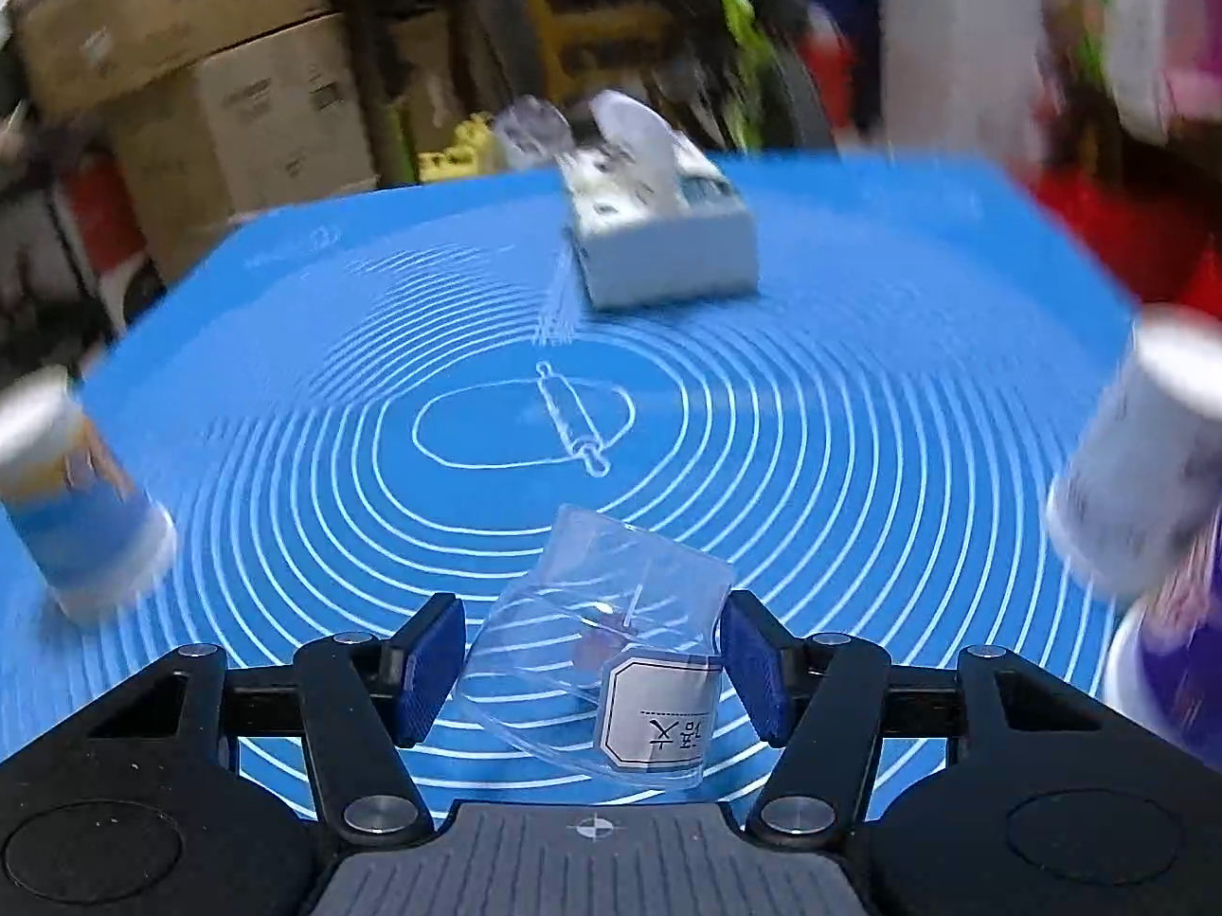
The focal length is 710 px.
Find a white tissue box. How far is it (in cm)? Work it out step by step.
Position in the image: (646, 248)
Edges: (571, 233), (748, 210)
Size in the image = √((748 - 571)² + (233 - 210)²) = 178 px
Real size ≈ 8.9 cm
Depth = focal length · real size / size in the image = 710 · 8.9 / 178 = 35.5 cm
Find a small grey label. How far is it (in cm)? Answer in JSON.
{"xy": [656, 706], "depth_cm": 13.4}
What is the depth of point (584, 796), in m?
0.168
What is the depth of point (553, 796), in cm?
17.0
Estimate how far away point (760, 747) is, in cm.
17.4
